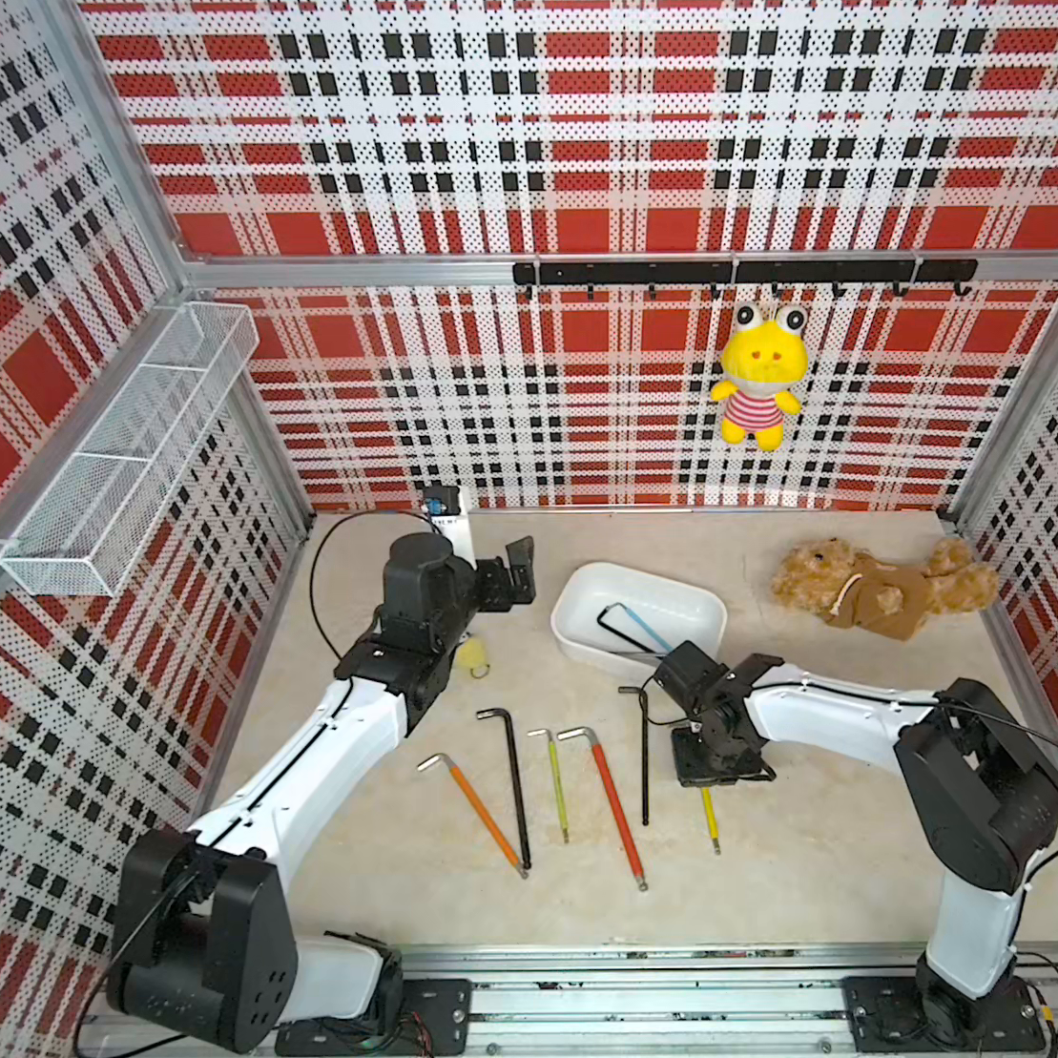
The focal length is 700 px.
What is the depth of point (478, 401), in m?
1.11
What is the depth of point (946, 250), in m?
0.90
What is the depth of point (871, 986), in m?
0.76
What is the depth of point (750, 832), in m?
0.89
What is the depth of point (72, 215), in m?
0.75
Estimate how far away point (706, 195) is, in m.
0.86
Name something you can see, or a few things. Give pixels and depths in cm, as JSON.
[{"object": "red handled hex key", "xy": [612, 793], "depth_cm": 91.2}, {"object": "yellow frog plush toy", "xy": [765, 353], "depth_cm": 93.1}, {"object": "white wire mesh basket", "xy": [90, 523], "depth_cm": 70.6}, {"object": "green handled hex key", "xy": [532, 732], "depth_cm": 97.0}, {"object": "orange handled hex key", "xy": [470, 794], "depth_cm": 91.5}, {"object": "small grey yellow plush toy", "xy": [472, 655], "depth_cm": 102.6}]
